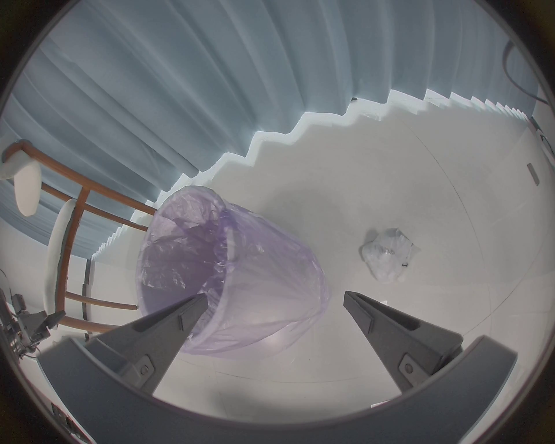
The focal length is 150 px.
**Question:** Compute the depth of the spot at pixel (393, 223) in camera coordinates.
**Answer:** The depth of the spot at pixel (393, 223) is 30 cm.

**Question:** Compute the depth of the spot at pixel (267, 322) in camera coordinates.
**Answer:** The depth of the spot at pixel (267, 322) is 14 cm.

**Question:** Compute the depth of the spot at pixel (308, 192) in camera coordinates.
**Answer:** The depth of the spot at pixel (308, 192) is 41 cm.

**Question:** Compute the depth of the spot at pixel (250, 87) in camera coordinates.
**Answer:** The depth of the spot at pixel (250, 87) is 36 cm.

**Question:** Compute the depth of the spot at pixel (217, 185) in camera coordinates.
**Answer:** The depth of the spot at pixel (217, 185) is 57 cm.

